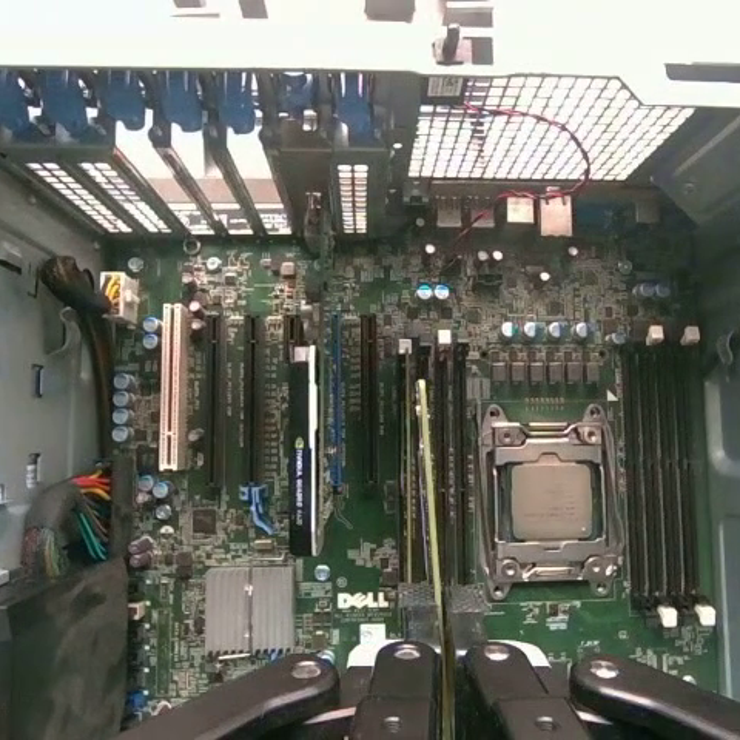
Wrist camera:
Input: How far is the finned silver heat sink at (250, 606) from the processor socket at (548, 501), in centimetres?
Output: About 16 cm.
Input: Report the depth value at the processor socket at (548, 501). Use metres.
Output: About 0.32 m.
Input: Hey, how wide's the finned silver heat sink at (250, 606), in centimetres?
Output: About 4 cm.
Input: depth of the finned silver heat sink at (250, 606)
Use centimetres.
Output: About 31 cm.
